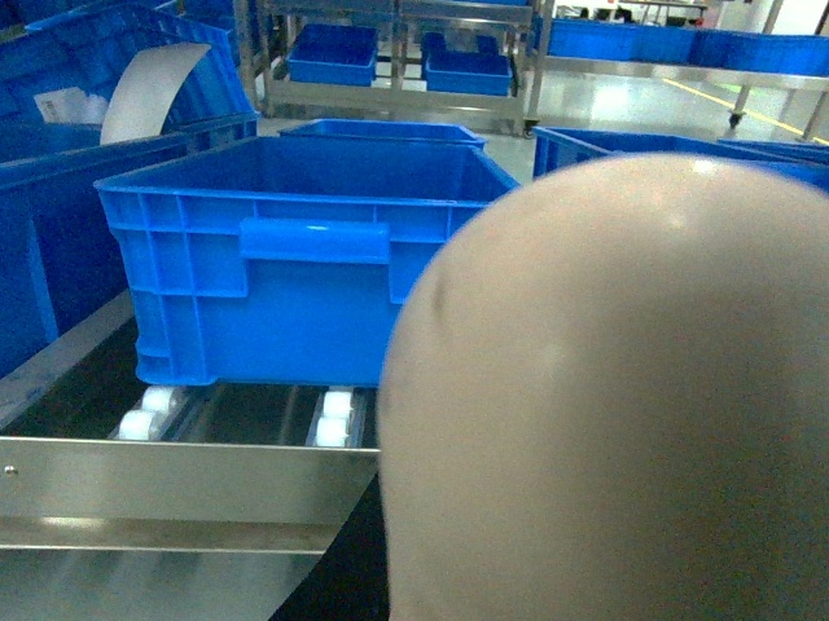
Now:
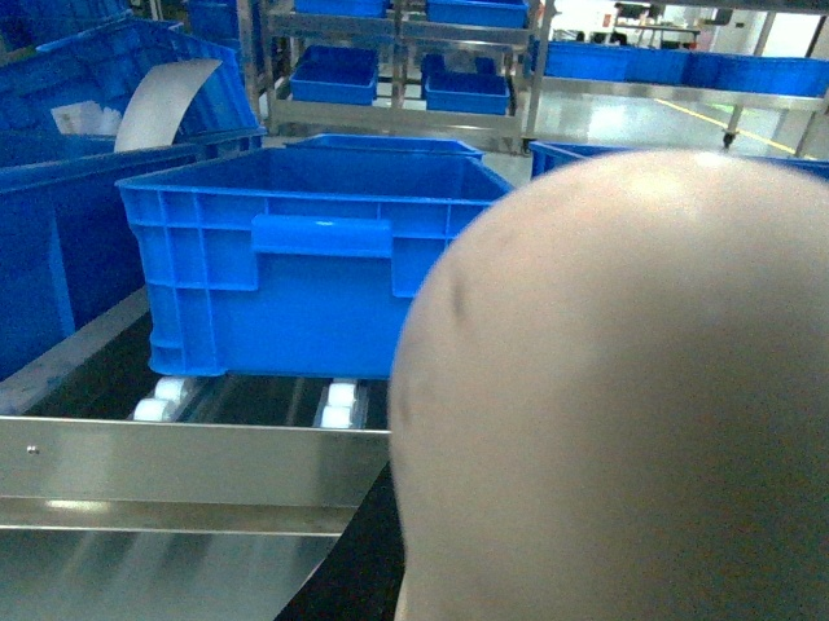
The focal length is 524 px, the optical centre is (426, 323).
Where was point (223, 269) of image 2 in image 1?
[211, 275]
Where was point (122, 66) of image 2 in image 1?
[107, 50]
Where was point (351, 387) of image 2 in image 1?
[347, 396]
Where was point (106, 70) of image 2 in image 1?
[91, 54]
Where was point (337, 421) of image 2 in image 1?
[333, 432]
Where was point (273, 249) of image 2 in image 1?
[263, 254]
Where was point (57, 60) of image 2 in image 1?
[38, 43]
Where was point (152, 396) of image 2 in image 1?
[139, 407]
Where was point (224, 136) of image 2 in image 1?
[216, 123]
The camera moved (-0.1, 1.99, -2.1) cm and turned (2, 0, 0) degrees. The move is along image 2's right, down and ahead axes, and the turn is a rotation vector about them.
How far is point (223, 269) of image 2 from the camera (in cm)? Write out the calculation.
In image 1: (211, 275)
Lens distortion: small
Without the rotation = (211, 275) rotated by (-2, 0, 0) degrees = (212, 293)
Shift in y = 293 − 269 = 24 px
Pixels from centre = 293 − 323 = -30 px
Depth = (focal length × move down − pixels from centre × move ahead) / shift = (524 × 1.99 − (-30) × (-2.1)) / 24 = (1042.76 − 63) / 24 = 979.76 / 24 = 40.8 cm
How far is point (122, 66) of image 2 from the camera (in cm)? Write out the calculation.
In image 1: (107, 50)
Lens distortion: small
Without the rotation = (107, 50) rotated by (-2, 0, 0) degrees = (113, 73)
Shift in x = 113 − 122 = -9 px, too small to triangulate
Depth by eye ≈ 73.5 cm
